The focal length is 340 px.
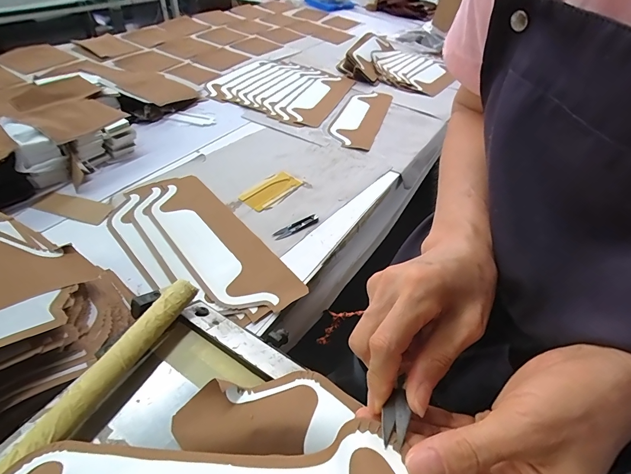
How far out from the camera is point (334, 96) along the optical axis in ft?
3.848

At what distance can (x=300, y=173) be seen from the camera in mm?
807

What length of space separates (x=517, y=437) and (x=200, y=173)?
0.777 meters

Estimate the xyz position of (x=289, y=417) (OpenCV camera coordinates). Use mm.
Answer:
(-23, 158, 294)

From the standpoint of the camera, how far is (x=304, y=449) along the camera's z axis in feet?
0.902

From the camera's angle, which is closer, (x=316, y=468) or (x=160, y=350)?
(x=316, y=468)

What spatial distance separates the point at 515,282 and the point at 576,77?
12.6 cm

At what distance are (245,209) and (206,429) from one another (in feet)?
1.520

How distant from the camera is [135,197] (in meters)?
0.703

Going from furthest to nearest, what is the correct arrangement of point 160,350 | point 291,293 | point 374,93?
point 374,93, point 291,293, point 160,350

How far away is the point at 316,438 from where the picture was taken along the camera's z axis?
0.280 m

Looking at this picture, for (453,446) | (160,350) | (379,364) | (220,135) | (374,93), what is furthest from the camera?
(374,93)

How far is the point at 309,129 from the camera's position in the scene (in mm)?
969

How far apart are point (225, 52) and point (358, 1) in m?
1.201

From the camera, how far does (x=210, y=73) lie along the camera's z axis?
1.270 m

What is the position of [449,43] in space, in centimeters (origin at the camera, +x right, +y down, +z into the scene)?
(13.1, -18.9, 33.0)

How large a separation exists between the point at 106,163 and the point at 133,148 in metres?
0.070

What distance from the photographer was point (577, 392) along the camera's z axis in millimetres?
159

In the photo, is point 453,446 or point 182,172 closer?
point 453,446

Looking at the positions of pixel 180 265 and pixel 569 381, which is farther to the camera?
pixel 180 265

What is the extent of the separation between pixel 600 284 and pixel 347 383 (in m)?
0.576

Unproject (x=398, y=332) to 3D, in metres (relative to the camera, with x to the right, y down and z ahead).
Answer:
(0.046, 0.053, 0.188)

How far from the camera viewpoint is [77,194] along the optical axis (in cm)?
70.4
